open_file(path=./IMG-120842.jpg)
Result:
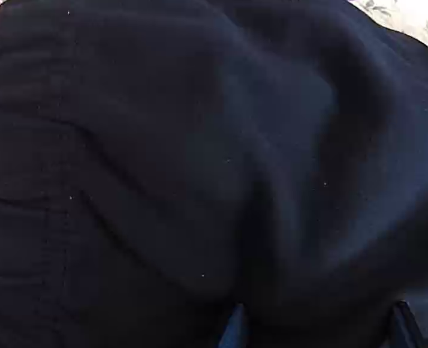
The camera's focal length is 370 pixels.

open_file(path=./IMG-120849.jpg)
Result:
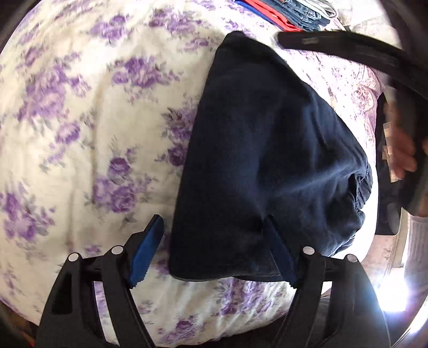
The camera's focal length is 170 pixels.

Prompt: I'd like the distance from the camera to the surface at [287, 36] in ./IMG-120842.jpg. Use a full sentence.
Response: The range from the camera to the surface at [287, 36] in ./IMG-120842.jpg is 11.9 centimeters.

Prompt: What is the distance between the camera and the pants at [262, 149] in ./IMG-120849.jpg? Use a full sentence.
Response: Measured from the camera, the pants at [262, 149] in ./IMG-120849.jpg is 13.0 centimeters away.

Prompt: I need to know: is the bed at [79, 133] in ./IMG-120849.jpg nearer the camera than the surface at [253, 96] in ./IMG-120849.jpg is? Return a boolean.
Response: True

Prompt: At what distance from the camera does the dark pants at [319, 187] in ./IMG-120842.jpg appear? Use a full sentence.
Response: Measured from the camera, the dark pants at [319, 187] in ./IMG-120842.jpg is 10.9 centimeters away.

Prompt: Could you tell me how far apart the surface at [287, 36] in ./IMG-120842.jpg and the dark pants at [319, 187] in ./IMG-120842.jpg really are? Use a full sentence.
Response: A string stretched from the surface at [287, 36] in ./IMG-120842.jpg to the dark pants at [319, 187] in ./IMG-120842.jpg would measure 5.3 centimeters.

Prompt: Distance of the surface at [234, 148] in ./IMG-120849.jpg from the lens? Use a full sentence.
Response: From the look of it, the surface at [234, 148] in ./IMG-120849.jpg is 11.9 centimeters from the camera.

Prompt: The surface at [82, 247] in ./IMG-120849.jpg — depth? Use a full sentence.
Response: The estimated depth of the surface at [82, 247] in ./IMG-120849.jpg from the camera is 7.7 centimeters.

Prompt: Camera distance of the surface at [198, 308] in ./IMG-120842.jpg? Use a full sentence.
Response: From the look of it, the surface at [198, 308] in ./IMG-120842.jpg is 11.2 centimeters from the camera.

